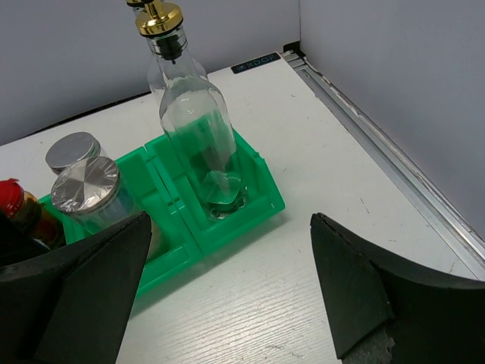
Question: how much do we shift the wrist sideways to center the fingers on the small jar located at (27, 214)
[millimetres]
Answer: left by 238 millimetres

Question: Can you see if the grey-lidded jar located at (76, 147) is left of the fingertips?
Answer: yes

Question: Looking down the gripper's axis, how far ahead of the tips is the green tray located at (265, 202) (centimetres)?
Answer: about 14.0 centimetres

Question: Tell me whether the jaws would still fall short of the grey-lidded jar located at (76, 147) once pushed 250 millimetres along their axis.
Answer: no

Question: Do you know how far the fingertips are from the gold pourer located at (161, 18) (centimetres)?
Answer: about 15.6 centimetres

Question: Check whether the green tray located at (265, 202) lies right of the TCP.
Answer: yes

